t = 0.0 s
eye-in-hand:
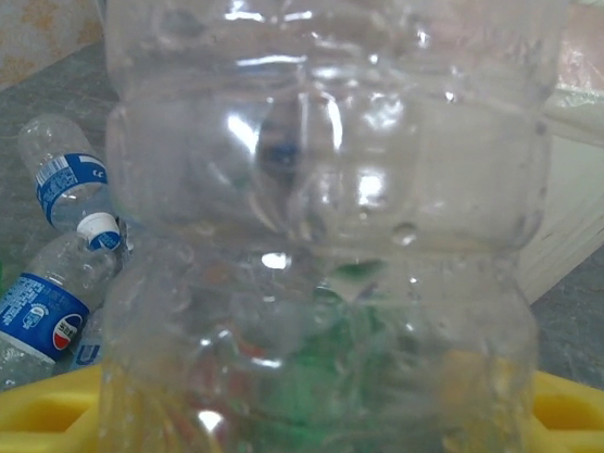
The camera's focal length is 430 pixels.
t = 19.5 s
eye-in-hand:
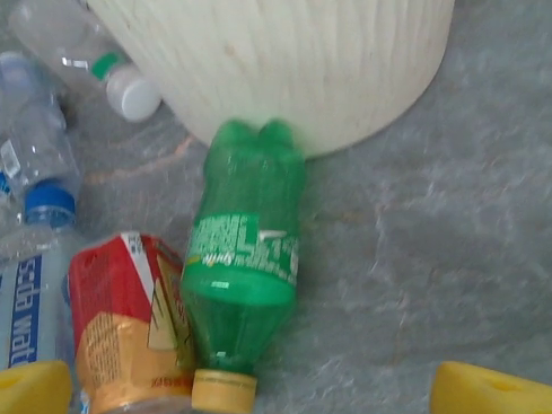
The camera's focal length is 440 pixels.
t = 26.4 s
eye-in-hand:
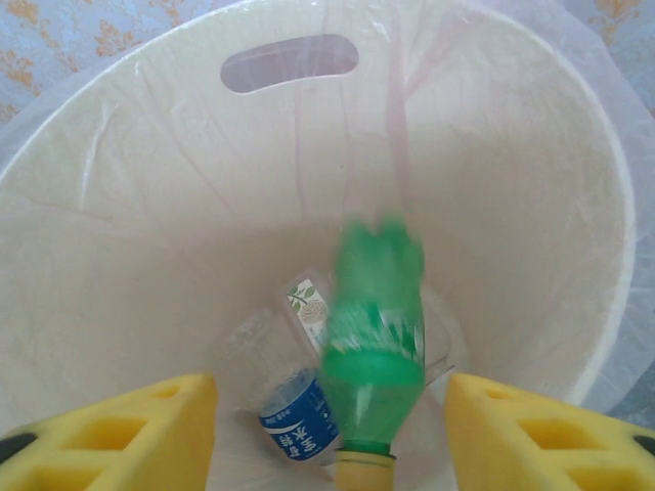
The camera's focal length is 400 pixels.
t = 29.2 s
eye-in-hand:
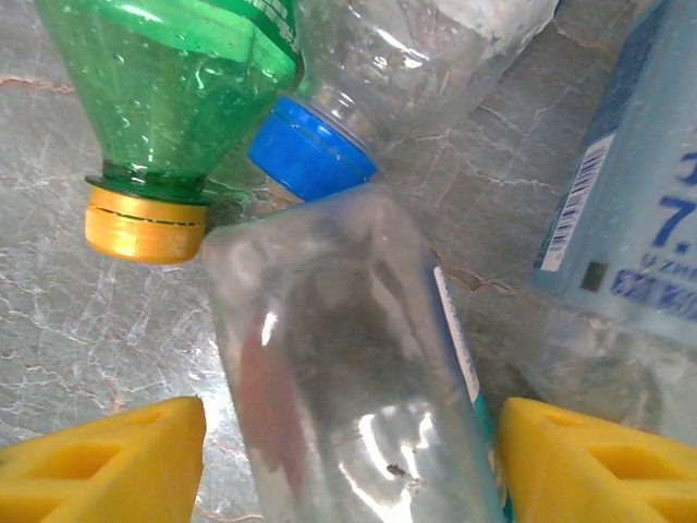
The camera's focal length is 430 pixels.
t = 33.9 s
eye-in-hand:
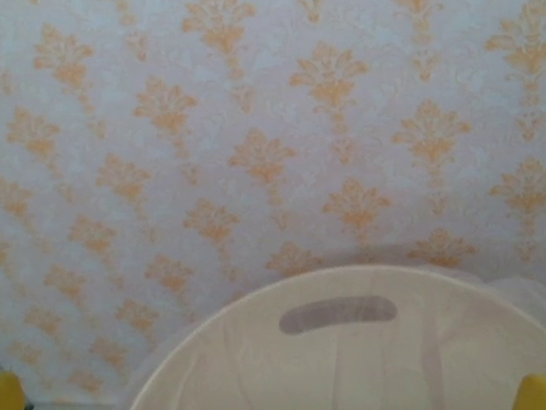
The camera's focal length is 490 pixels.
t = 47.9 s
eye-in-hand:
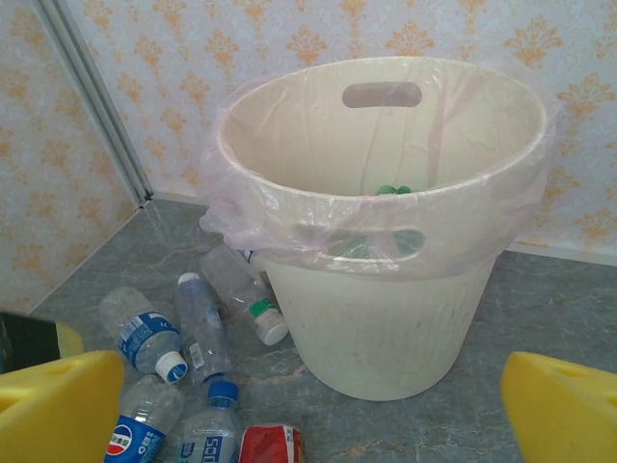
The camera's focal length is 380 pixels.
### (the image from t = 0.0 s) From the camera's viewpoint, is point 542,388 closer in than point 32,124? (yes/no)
Yes.

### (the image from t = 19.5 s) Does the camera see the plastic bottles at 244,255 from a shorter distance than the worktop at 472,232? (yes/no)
Yes.

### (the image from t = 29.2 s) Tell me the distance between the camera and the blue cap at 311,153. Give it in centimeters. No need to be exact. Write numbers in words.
Ten centimetres.

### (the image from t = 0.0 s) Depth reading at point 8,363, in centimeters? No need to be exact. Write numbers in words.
Twenty-eight centimetres.

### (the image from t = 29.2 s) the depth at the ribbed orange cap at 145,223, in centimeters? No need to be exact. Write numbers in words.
Eleven centimetres.

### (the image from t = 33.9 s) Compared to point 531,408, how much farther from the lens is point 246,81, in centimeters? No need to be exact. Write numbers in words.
Thirty centimetres.

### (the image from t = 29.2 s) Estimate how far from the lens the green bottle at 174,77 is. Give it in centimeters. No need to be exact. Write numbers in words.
Nine centimetres.

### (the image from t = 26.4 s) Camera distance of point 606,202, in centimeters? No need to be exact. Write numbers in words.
Twelve centimetres.

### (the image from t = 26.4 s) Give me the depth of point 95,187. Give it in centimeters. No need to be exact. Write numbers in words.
Twenty-three centimetres.

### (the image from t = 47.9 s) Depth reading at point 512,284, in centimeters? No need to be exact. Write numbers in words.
Fifty-three centimetres.

